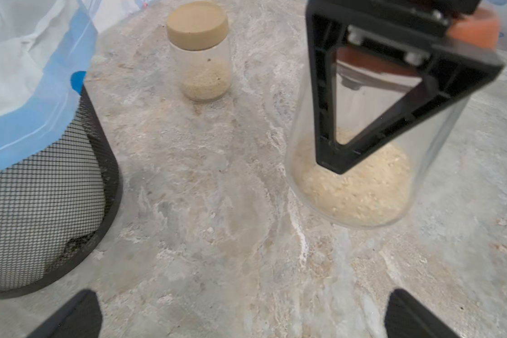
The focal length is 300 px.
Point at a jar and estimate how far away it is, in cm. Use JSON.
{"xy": [197, 23], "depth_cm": 38.2}
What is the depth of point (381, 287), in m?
0.284
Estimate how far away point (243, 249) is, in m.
0.312
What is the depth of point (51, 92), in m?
0.169
